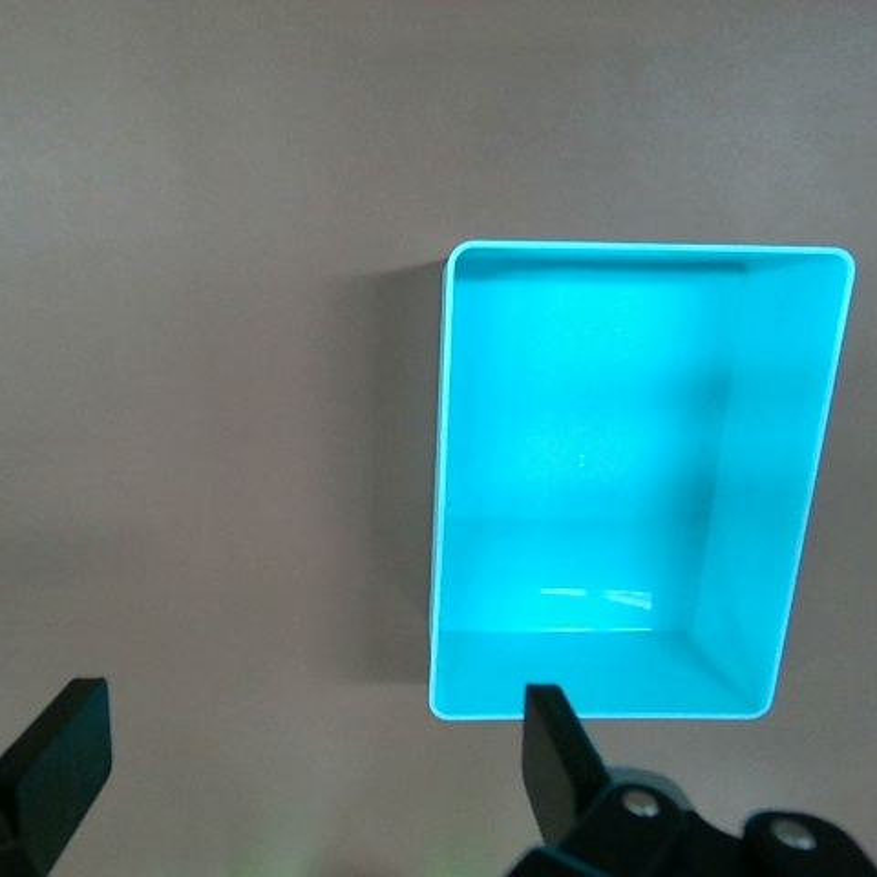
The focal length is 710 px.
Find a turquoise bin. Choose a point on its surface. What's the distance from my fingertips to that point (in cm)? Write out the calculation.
Where the fingertips would meet: pixel (323, 698), depth: about 16.4 cm
Turquoise bin: pixel (634, 391), depth: about 52.8 cm
Forward = object depth - fingertip depth = 52.8 - 16.4 = 36.4 cm
Right of the fingertips: about 20.9 cm
Down from the fingertips: about -9.7 cm
Total distance = sqrt(forward^2 + right^2 + down^2) = sqrt(36.4^2 + 20.9^2 + (-9.7)^2) = 43.1 cm
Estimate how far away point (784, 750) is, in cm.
61.5
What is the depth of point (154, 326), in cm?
51.1
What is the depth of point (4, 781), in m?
0.113
